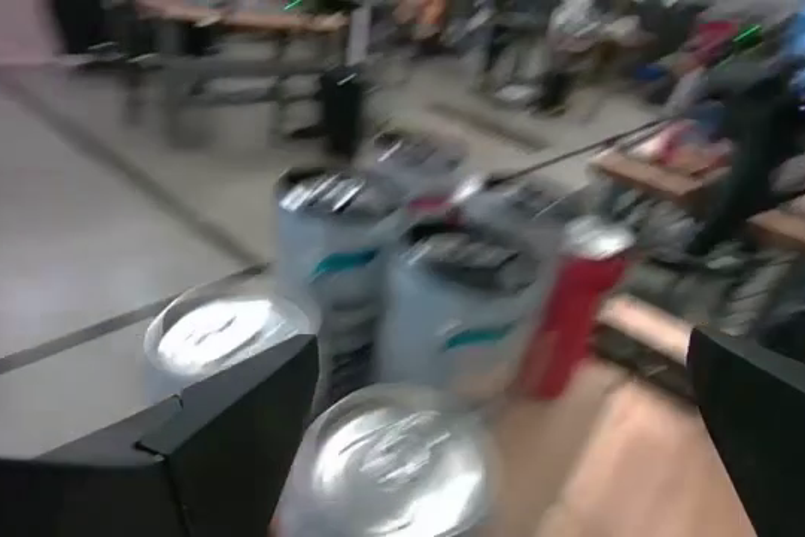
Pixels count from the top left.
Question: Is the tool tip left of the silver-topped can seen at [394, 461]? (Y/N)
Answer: N

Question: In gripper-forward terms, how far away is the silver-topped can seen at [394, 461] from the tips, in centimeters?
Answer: around 1.8 centimeters

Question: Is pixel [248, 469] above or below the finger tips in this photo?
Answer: below

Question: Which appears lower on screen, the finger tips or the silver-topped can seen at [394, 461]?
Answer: the silver-topped can seen at [394, 461]

